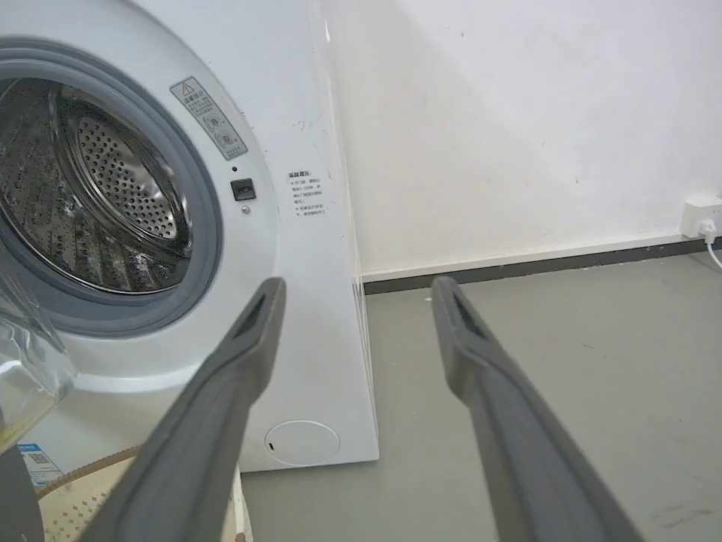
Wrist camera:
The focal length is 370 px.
Q1. Which object, the machine located at column 293, row 249 or the spot at column 190, row 446, has more distance to the camera?
A1. the machine located at column 293, row 249

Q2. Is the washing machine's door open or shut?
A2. The washing machine's door is open.

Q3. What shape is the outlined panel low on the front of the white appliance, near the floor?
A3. Round, like an oval

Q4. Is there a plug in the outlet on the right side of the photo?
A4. Yes, a white one

